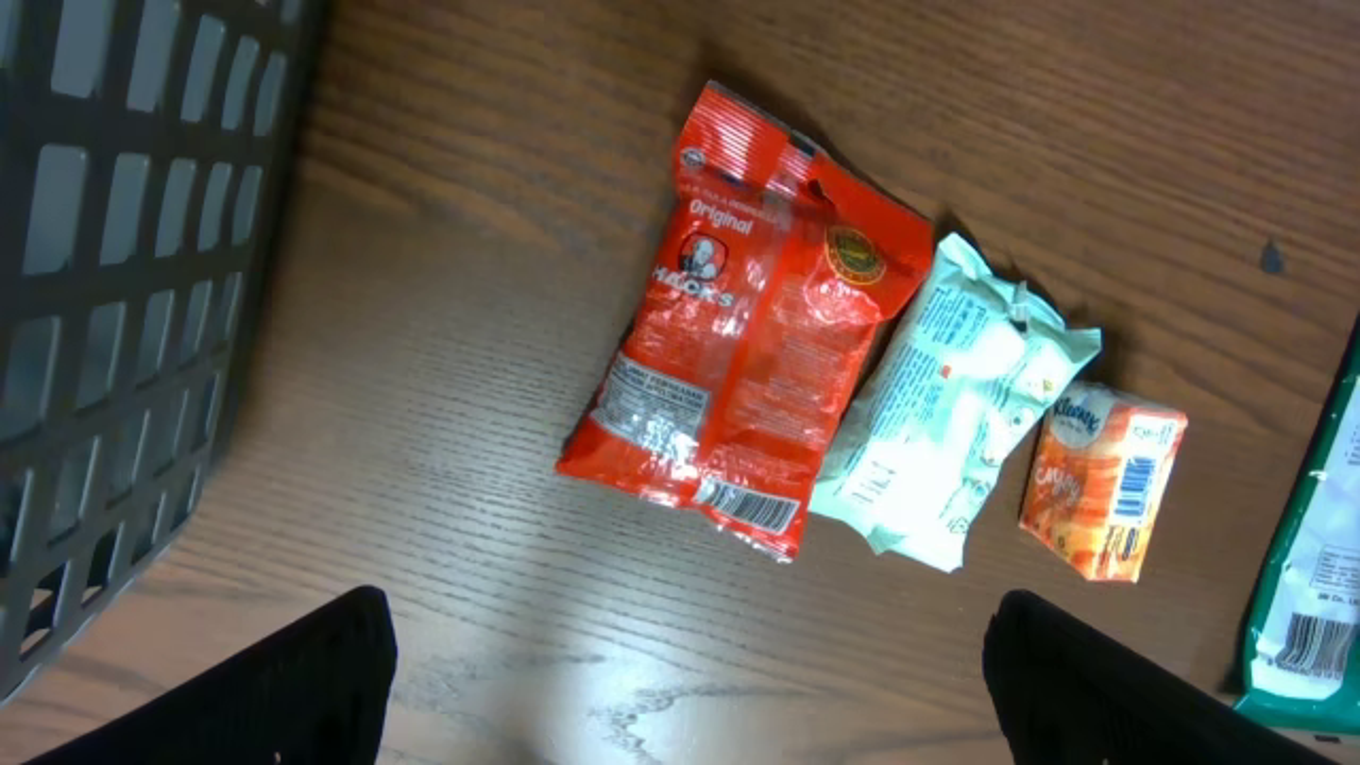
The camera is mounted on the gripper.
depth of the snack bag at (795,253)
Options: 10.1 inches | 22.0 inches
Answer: 10.1 inches
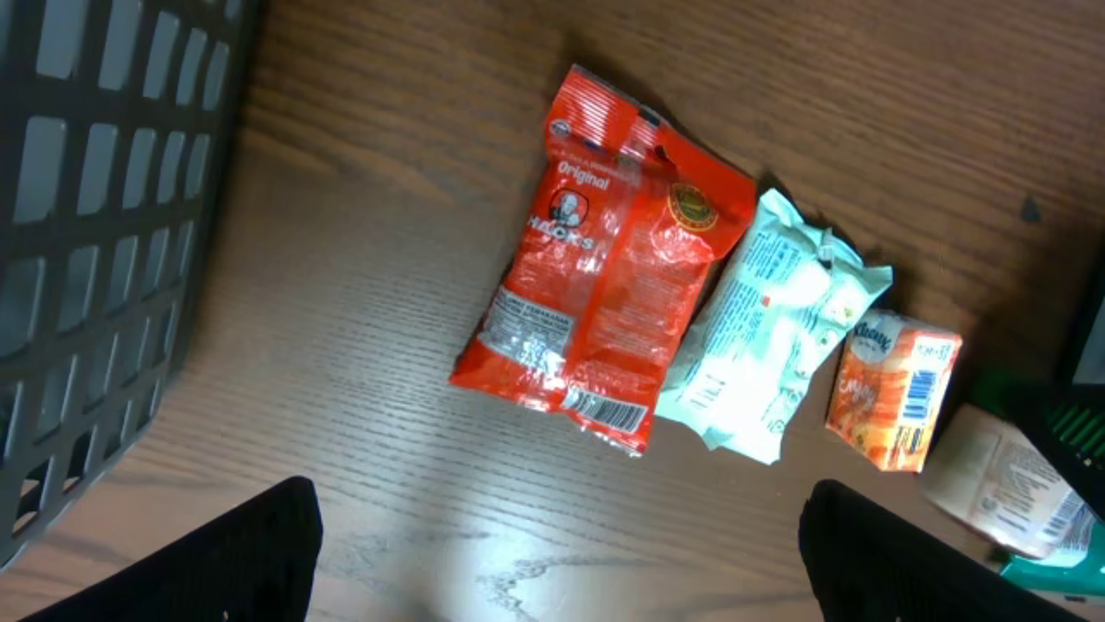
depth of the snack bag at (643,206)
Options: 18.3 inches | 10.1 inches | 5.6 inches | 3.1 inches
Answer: 10.1 inches
